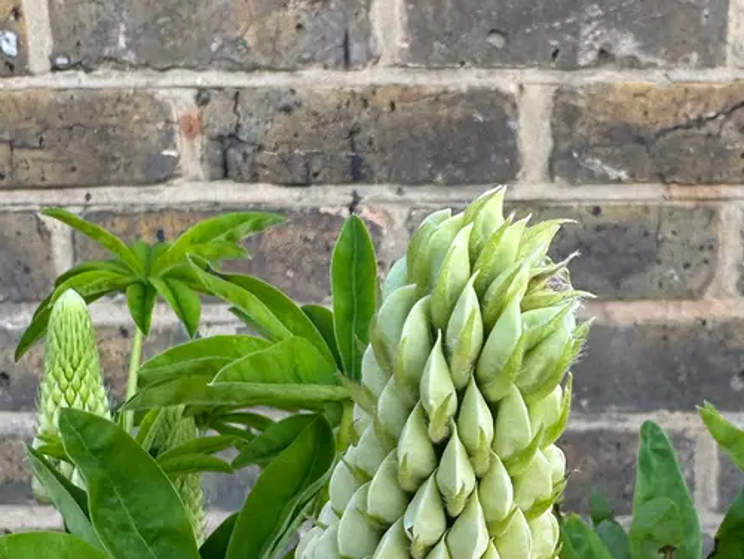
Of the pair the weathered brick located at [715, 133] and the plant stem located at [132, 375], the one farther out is the weathered brick.
